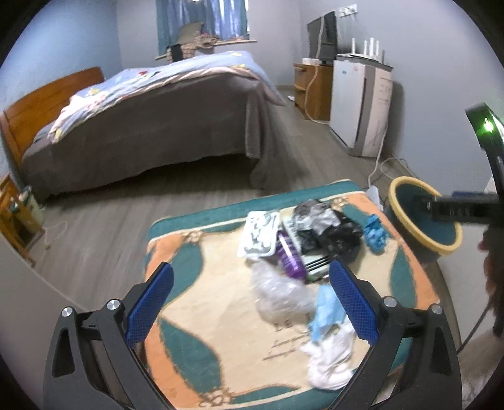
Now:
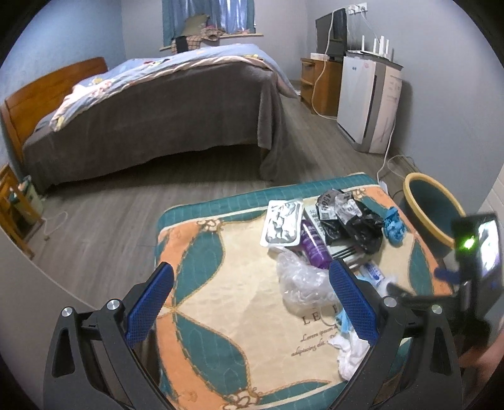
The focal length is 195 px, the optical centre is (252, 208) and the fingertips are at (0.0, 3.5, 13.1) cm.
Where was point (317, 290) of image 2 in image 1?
[287, 299]
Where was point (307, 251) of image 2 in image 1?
[282, 261]
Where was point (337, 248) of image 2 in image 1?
[312, 258]
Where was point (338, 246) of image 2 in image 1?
[313, 256]
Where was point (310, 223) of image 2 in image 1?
[286, 234]
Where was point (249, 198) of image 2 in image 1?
[230, 210]
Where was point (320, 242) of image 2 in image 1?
[295, 252]
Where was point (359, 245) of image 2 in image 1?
[333, 255]
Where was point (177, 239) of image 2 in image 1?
[163, 250]
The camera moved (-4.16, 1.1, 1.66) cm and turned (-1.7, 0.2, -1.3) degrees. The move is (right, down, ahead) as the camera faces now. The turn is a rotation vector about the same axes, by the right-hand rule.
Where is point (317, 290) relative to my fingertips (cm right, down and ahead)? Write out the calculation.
In image 1: (287, 299)
Lens distortion: too large to triangulate
Depth by eye ≈ 22.4 cm
Right of the camera ≈ 8.3 cm
Down from the camera ≈ 10.5 cm
Offset = (right, down, depth) - fingertips = (8.3, 10.5, 22.4) - (0.0, 3.5, 13.1) = (8.3, 7.0, 9.3) cm
Between the fingers? no
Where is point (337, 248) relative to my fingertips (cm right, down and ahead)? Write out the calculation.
In image 1: (312, 258)
Lens distortion: too large to triangulate
Depth by eye ≈ 28.9 cm
Right of the camera ≈ 13.7 cm
Down from the camera ≈ 6.6 cm
Offset = (right, down, depth) - fingertips = (13.7, 6.6, 28.9) - (0.0, 3.5, 13.1) = (13.7, 3.1, 15.8) cm
Between the fingers? no
